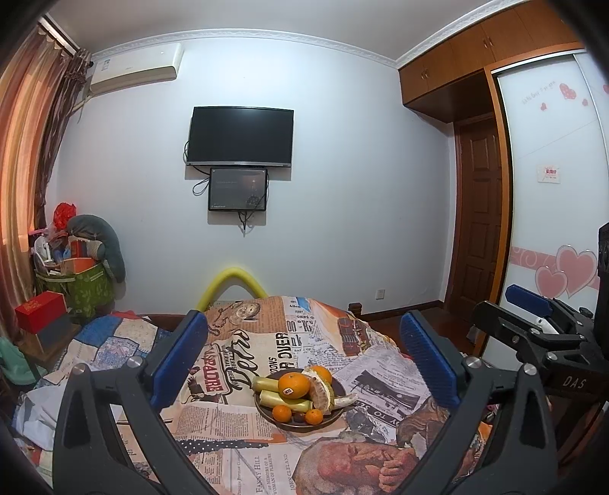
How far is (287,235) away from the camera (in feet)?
5.586

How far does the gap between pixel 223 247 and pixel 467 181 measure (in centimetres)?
229.7

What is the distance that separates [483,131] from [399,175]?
3.407 feet

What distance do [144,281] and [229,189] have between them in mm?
954

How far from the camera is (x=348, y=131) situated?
5.586ft

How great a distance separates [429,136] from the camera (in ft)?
6.333

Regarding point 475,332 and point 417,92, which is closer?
point 475,332

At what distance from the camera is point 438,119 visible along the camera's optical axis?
6.312 feet

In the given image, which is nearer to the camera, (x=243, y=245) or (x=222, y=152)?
(x=222, y=152)

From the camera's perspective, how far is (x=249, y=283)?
1.645 m

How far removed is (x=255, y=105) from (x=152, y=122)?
80.0 cm

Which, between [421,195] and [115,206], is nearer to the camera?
[115,206]

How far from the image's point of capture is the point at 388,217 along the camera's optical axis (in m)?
1.922

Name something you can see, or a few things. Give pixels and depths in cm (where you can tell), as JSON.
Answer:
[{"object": "yellow foam tube", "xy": [231, 273], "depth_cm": 159.2}, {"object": "wooden footboard", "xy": [356, 307], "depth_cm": 120.4}, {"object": "newspaper-print cloth", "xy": [244, 442], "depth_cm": 29.0}, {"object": "large orange", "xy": [294, 385], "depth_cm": 38.5}, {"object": "loose peel", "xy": [345, 401], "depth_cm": 38.8}, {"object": "green bag", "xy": [88, 289]}]

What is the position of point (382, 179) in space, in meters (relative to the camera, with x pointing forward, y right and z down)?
(1.851, 0.649, -0.557)

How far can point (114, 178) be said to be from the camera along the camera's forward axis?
1259 mm

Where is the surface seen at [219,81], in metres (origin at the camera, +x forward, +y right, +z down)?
(1.363, -0.649, -1.236)

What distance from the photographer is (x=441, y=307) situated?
88.01 inches
